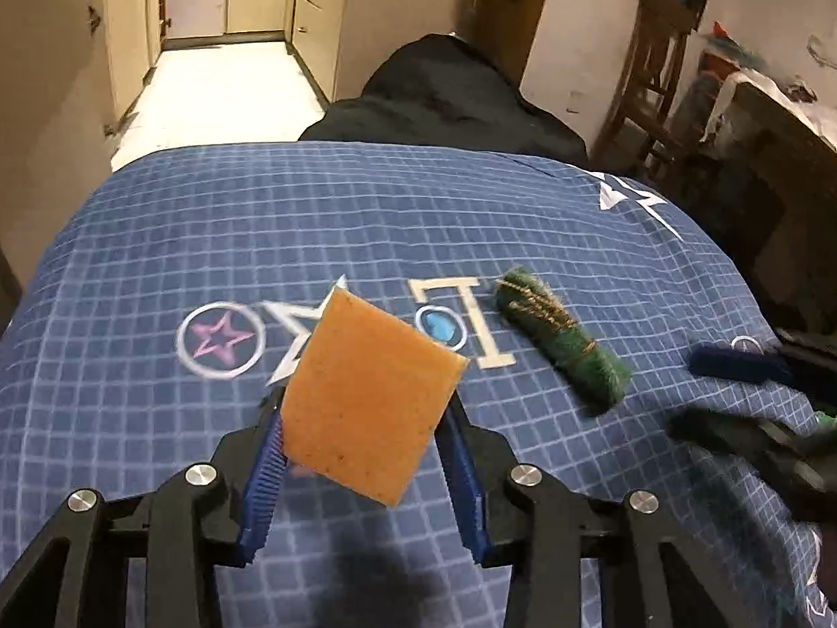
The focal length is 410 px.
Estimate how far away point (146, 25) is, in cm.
156.3
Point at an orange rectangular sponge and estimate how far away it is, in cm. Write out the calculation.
Pixel: (370, 389)
Edge pixels: (298, 365), (433, 431)
Span in the image = sqrt((433 - 298)**2 + (431 - 365)**2) = 150 px
True span ~ 3.7 cm
Distance from the camera = focal length * true span / span in the image = 410 * 3.7 / 150 = 10.1 cm
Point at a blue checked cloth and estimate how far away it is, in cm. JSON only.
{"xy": [184, 289], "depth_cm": 18.5}
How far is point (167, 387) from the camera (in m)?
0.149
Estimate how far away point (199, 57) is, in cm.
209.5
